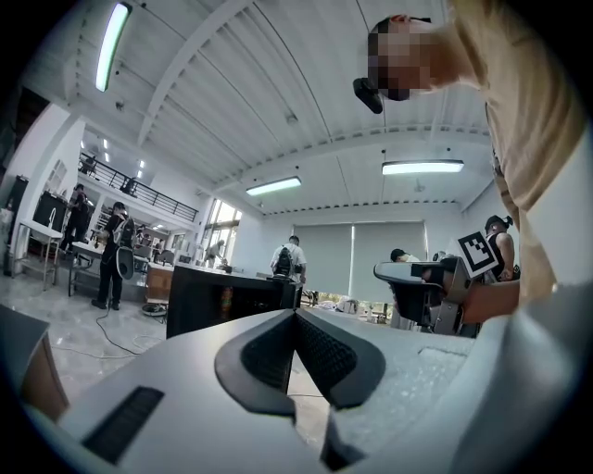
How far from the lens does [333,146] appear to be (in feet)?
5.83

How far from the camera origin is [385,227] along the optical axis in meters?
3.24

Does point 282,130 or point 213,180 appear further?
point 213,180

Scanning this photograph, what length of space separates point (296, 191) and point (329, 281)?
2516 millimetres

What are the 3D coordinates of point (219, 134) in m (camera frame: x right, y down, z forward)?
(-1.229, -1.723, 1.799)

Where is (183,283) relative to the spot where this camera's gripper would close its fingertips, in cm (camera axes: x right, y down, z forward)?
(-29.9, 6.0, 19.5)

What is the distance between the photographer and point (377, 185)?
2.54 m

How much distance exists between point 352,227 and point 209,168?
12.472 feet

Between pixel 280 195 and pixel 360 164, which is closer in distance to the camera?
pixel 360 164

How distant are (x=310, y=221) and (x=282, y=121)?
277.6cm

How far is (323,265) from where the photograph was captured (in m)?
3.84

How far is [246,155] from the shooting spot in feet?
7.43

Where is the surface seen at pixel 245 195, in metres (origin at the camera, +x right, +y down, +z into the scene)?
(-1.403, -1.263, 3.727)

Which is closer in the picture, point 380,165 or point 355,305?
point 380,165

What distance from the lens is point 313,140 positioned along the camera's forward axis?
1822 mm

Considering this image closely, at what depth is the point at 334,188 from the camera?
2913mm

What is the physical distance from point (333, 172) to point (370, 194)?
43.49 inches

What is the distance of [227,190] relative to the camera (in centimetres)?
346.9

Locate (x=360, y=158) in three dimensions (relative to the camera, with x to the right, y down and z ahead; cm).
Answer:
(108.2, -135.0, 199.9)

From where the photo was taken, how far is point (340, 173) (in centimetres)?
243.7

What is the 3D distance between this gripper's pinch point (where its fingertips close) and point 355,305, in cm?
362.4

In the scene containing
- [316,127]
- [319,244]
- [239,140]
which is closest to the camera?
[316,127]

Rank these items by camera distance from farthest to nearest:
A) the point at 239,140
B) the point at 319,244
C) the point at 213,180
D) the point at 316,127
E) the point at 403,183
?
the point at 319,244, the point at 213,180, the point at 403,183, the point at 239,140, the point at 316,127

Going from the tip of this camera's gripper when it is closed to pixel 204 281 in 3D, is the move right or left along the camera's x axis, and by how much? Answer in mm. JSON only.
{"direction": "left", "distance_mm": 259}

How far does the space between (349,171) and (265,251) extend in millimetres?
3328

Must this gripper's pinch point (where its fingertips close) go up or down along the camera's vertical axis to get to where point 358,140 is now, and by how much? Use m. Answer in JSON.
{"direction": "up", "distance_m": 1.441}

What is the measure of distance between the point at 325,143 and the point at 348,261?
280.5 cm
